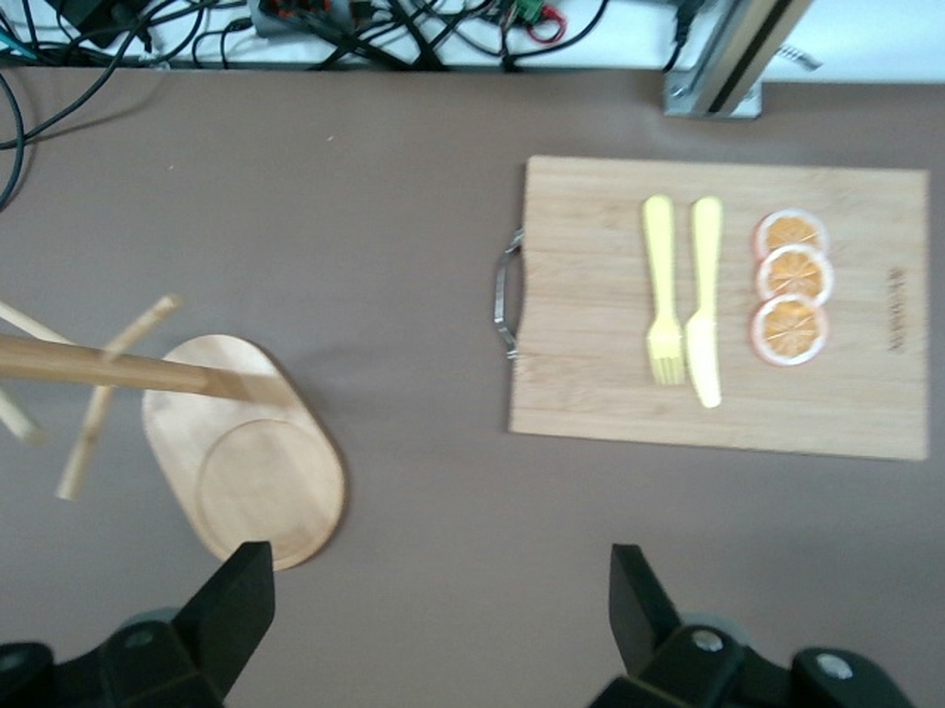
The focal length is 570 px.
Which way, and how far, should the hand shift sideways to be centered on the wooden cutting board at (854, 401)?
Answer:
Just about 31.1 cm to the right.
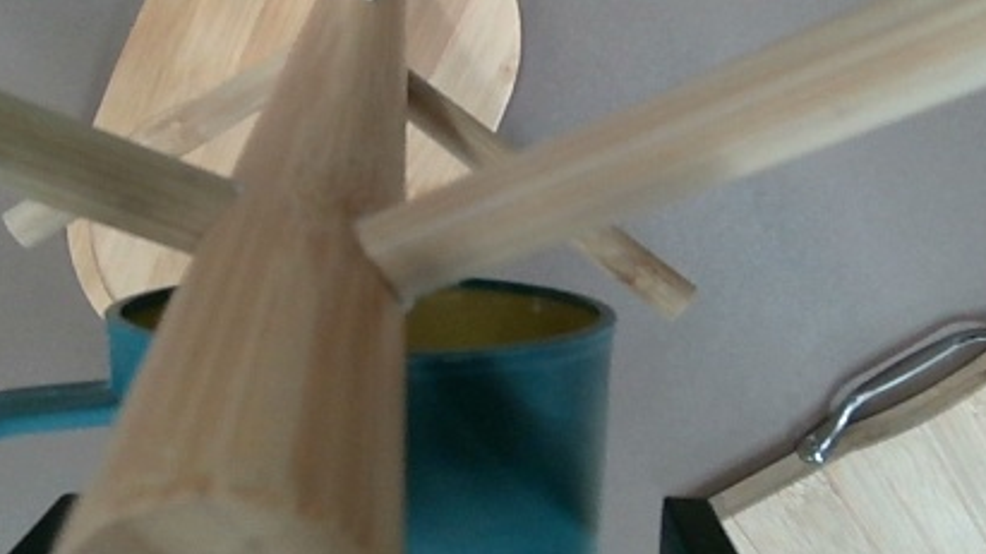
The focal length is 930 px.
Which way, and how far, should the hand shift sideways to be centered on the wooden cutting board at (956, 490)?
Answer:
Just about 24.0 cm to the right.
